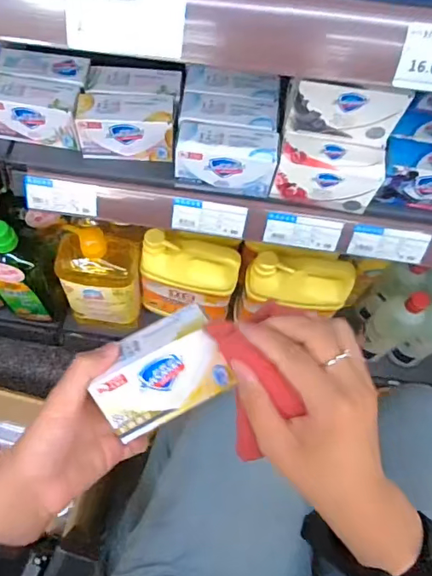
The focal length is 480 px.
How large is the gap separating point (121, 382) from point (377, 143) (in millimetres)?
333

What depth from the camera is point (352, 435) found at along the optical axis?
299mm

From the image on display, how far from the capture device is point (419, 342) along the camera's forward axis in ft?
2.69

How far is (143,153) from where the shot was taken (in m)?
0.52

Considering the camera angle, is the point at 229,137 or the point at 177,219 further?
the point at 177,219

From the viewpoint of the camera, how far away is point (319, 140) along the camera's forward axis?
477mm

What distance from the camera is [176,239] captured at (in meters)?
0.69

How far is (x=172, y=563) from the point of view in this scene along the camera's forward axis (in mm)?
474

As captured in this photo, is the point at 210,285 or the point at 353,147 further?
the point at 210,285

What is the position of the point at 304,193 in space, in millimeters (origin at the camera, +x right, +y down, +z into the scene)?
(89, -97, 500)

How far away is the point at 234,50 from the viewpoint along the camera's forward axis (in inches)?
20.04

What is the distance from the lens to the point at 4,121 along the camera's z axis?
1.599 ft

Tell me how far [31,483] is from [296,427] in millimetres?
177

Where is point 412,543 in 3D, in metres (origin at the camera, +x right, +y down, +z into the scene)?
(0.119, 0.156, 0.315)

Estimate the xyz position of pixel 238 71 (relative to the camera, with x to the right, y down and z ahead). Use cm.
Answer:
(2.2, -22.8, 50.5)

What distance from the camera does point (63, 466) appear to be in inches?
13.07

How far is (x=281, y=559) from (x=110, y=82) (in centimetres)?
49.6

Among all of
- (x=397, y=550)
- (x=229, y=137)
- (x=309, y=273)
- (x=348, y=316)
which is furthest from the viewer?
(x=348, y=316)

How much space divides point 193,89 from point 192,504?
1.393 feet

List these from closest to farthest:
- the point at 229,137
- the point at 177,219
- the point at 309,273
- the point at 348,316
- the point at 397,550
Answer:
the point at 397,550
the point at 229,137
the point at 177,219
the point at 309,273
the point at 348,316

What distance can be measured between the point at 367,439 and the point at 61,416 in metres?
0.20

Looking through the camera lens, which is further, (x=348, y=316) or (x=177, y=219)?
(x=348, y=316)

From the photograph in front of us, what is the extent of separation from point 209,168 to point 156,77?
115 mm
